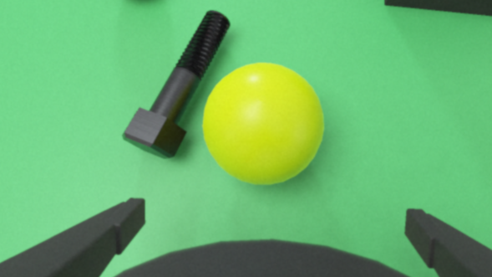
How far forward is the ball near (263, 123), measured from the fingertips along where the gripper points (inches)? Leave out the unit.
0.6
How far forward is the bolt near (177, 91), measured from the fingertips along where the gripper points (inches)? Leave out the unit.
2.7
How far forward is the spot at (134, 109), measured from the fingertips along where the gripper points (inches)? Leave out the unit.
3.4
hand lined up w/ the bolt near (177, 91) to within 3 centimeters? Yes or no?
No
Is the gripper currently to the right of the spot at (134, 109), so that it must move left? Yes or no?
Yes
